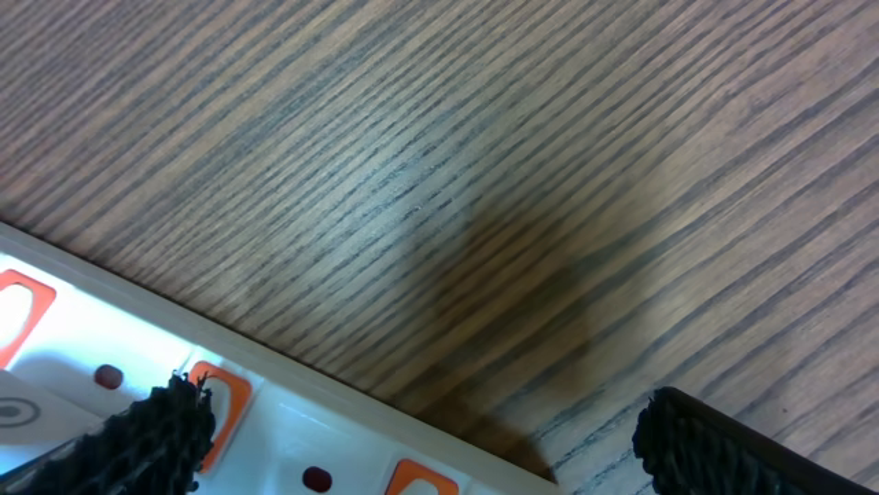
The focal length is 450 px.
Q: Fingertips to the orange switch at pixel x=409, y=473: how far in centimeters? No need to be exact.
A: 2 cm.
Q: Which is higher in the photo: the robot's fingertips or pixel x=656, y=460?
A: The robot's fingertips.
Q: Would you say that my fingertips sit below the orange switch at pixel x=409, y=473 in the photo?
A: No.
